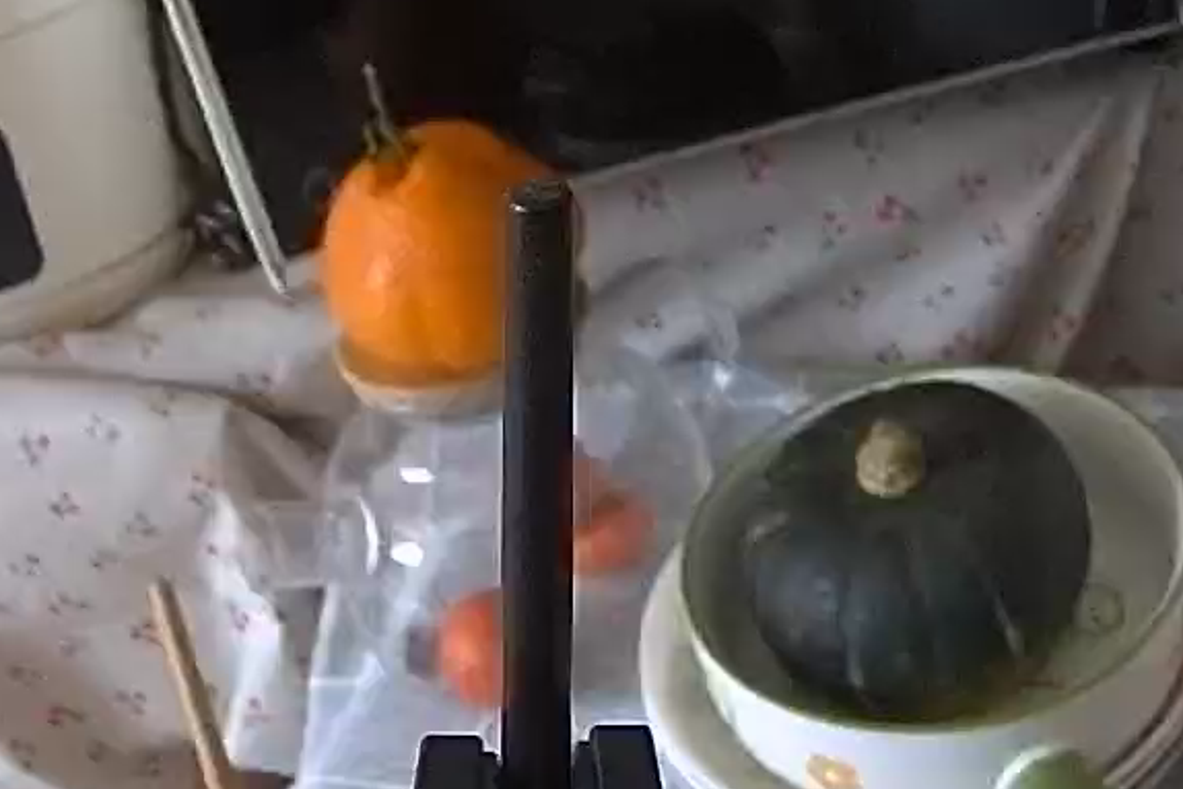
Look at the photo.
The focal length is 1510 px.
Q1. Tell me the width of the green squash at (920, 524) in the real world. Roughly is fine. Tell me briefly.
A1. It's about 10 cm across.

